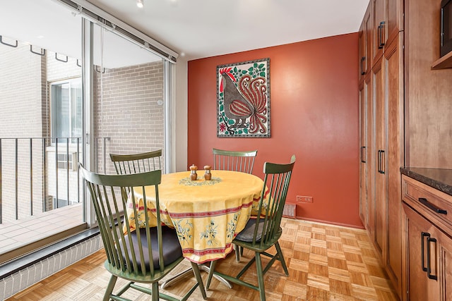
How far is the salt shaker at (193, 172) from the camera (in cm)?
182.5
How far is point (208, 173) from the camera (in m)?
1.834
